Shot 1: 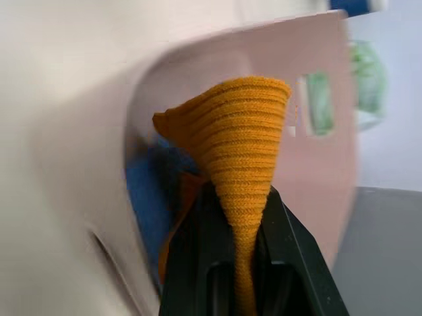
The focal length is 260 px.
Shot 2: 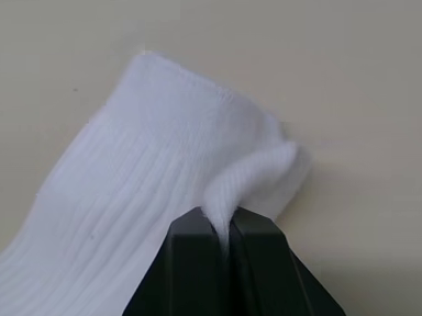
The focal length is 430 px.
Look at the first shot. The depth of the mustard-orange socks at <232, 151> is 6.1 centimetres.
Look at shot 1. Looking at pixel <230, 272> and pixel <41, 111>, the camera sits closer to pixel <230, 272>.
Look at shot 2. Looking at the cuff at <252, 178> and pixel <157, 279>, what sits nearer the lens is pixel <157, 279>.
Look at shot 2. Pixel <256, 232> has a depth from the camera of 7.4 centimetres.
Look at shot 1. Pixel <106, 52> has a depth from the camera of 15.1 centimetres.
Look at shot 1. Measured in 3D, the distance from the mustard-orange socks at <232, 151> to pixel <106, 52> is 12.7 centimetres.
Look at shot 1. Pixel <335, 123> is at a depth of 26.1 centimetres.
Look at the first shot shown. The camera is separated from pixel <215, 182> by 6.5 centimetres.
